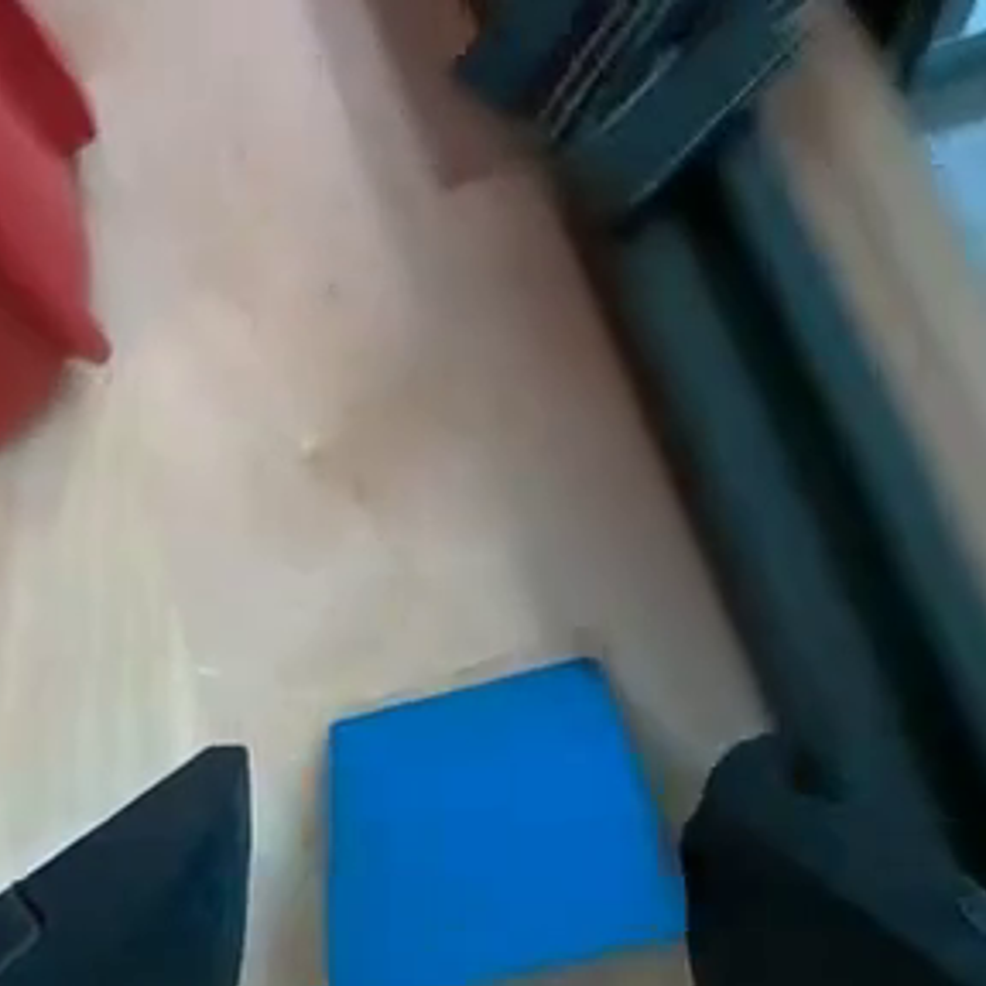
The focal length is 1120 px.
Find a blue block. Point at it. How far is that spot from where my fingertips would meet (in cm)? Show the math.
Where the fingertips would meet: pixel (484, 804), depth ≈ 10.9 cm
Blue block: pixel (484, 833), depth ≈ 11.0 cm
Forward = object depth - fingertip depth = 11.0 - 10.9 = 0.1 cm
Right of the fingertips ≈ 0.0 cm
Down from the fingertips ≈ 0.3 cm
Total distance = sqrt(forward^2 + right^2 + down^2) = sqrt(0.1^2 + 0.0^2 + 0.3^2) = 0.3 cm
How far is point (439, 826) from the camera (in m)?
0.112
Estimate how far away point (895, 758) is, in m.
0.110
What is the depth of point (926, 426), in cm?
11.7
